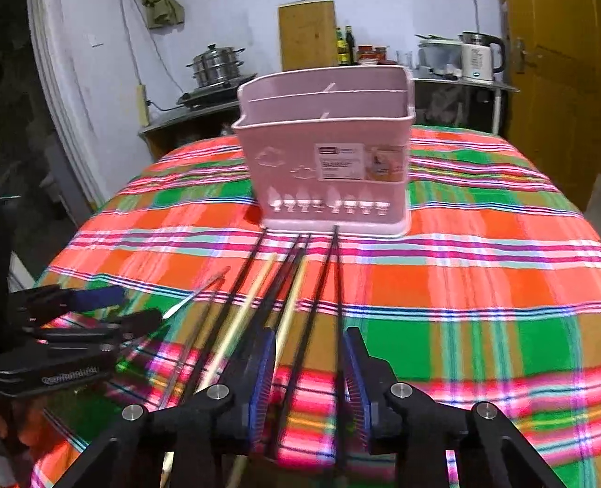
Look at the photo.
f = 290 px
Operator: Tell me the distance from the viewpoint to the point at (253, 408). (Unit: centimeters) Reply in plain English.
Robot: Along the camera's viewing axis, the point at (253, 408) is 7.0 cm out.
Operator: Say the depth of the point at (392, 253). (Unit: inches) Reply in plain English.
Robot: The estimated depth of the point at (392, 253) from the camera is 9.0 in.
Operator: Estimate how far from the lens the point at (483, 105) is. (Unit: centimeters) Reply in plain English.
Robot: The estimated depth of the point at (483, 105) from the camera is 116.3 cm.
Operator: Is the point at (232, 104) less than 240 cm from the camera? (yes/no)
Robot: Yes.
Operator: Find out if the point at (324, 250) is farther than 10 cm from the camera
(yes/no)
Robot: Yes.
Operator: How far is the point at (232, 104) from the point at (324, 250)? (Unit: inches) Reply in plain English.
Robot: A straight line from the point at (232, 104) to the point at (324, 250) would be 44.0 in long.
